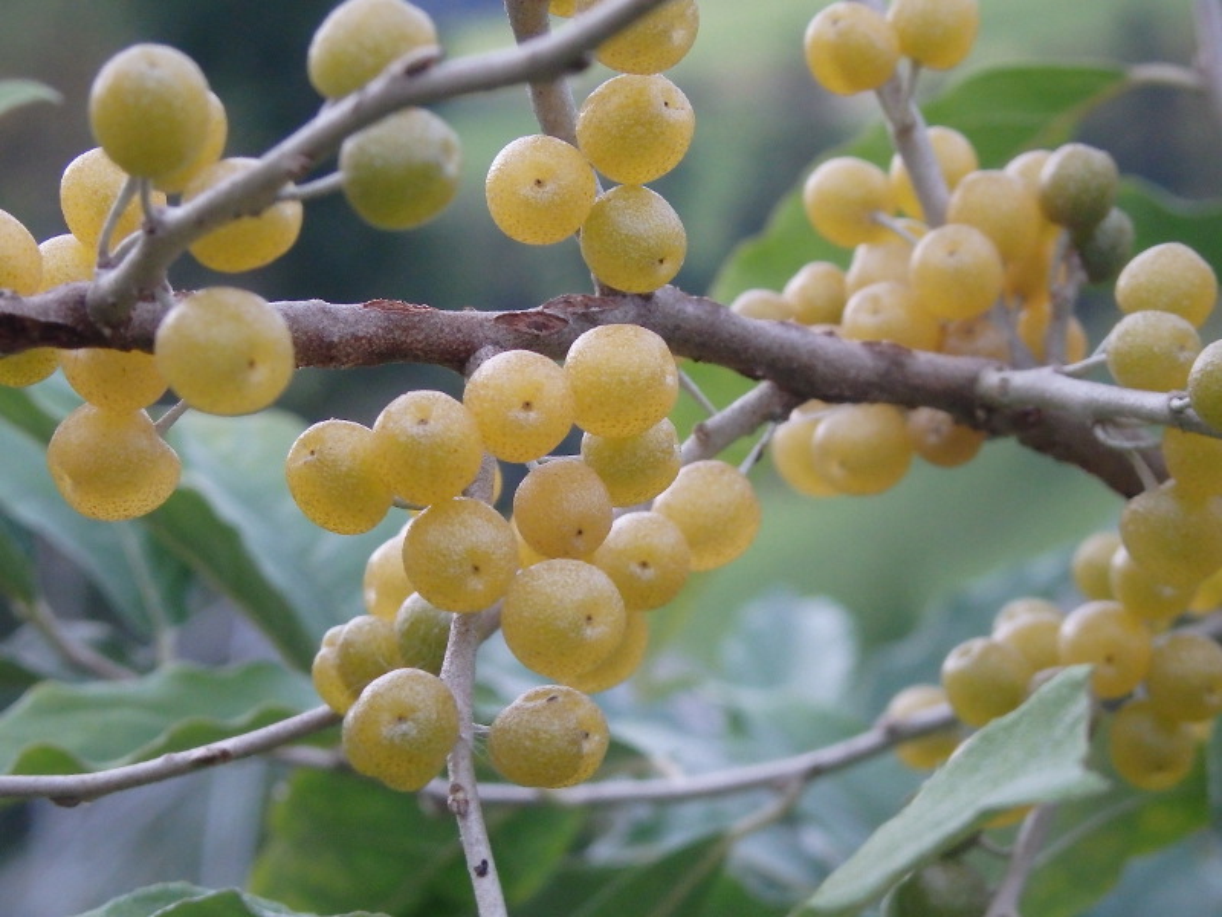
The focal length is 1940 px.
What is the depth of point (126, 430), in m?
0.10
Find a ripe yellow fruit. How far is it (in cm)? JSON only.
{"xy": [225, 350], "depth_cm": 9.5}
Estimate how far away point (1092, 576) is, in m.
0.15
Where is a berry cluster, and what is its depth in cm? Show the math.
Location: (529, 555)
Edge pixels: (345, 748), (675, 367)
Span in pixels = √((675 - 345)² + (748 - 367)²) = 504 px
Actual span ≈ 2.8 cm
Distance from the camera = focal length · actual span / span in pixels = 1940 · 2.8 / 504 = 10.8 cm
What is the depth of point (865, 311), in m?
0.14
